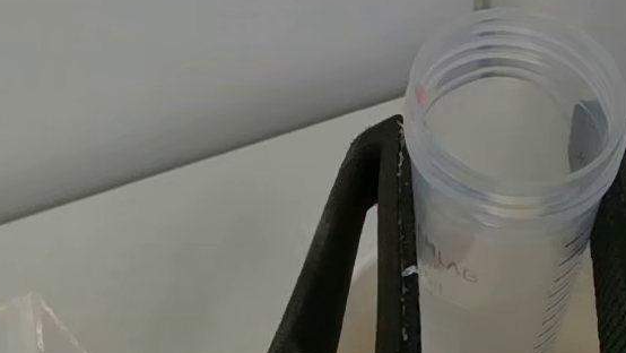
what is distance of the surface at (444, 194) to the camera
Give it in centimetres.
10.6 cm.
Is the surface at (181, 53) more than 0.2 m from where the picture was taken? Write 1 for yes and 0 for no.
1
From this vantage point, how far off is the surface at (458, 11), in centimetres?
33.6 cm.
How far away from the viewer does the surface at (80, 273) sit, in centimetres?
29.7 cm.
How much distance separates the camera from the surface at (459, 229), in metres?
0.110 m.
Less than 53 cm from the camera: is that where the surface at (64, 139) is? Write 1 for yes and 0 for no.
1
